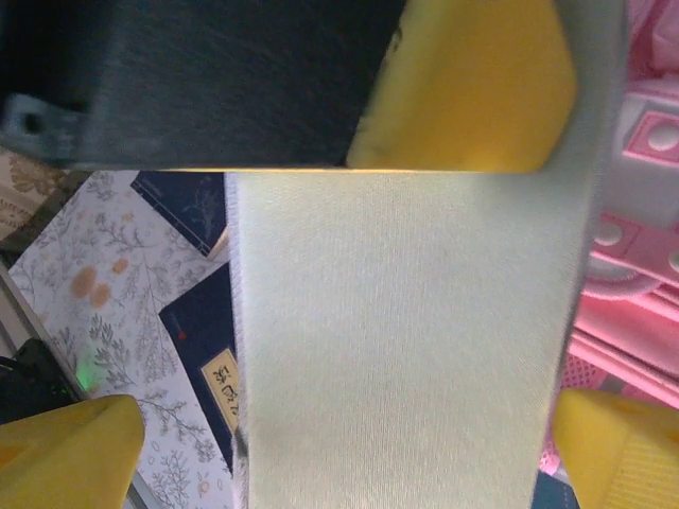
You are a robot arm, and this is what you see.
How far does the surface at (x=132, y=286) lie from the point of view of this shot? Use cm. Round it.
~45 cm.
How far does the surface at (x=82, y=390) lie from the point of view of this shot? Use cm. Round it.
~42 cm.
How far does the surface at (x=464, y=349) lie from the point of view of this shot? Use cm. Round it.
~8 cm.
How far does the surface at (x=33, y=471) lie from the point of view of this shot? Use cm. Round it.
~6 cm.
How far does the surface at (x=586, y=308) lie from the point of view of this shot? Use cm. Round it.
~21 cm.
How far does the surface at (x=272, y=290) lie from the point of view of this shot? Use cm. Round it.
~7 cm.
